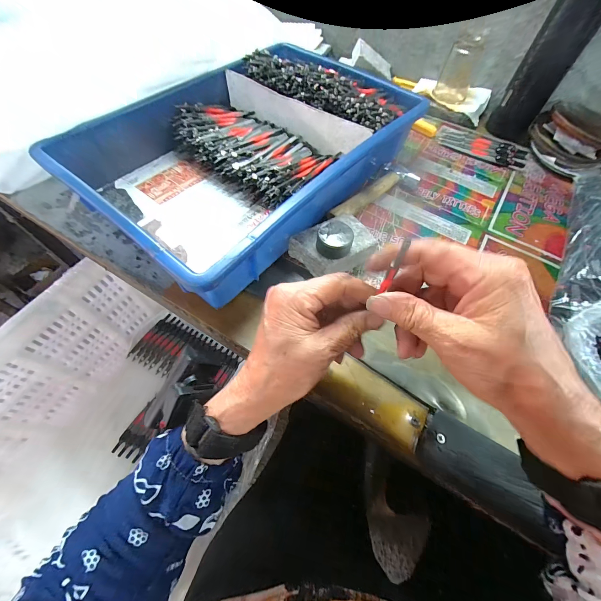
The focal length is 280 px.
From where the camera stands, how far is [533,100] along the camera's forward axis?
437mm

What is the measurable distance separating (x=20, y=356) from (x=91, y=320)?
0.11 m

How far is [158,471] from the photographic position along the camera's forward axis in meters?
0.19

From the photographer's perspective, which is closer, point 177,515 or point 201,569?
point 177,515

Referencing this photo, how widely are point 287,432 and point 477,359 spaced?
341mm

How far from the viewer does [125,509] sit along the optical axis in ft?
0.65

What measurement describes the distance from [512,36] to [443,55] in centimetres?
10.2

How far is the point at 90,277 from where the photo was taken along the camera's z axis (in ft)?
1.54

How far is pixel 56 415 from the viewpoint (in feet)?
1.69

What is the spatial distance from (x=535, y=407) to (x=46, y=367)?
0.65 meters

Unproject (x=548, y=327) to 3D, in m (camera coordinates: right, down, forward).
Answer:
(0.121, 0.013, 0.135)

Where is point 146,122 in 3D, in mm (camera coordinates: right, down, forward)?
(-208, -240, 372)

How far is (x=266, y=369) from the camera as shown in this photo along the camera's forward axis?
178mm

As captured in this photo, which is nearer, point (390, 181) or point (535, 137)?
point (390, 181)

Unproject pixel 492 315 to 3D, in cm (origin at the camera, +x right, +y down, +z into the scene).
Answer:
(9.8, 0.8, 14.0)

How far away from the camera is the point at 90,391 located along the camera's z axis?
56.5cm

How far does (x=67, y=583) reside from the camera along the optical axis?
0.18m

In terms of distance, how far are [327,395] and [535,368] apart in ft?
0.55

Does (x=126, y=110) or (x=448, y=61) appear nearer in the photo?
(x=126, y=110)

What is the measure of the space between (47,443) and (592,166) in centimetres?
105.4

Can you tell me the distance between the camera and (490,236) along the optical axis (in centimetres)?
36.5

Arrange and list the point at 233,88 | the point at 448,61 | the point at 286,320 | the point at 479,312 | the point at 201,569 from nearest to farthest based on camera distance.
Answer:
the point at 479,312
the point at 286,320
the point at 201,569
the point at 233,88
the point at 448,61

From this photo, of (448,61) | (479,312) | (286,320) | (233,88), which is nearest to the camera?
(479,312)
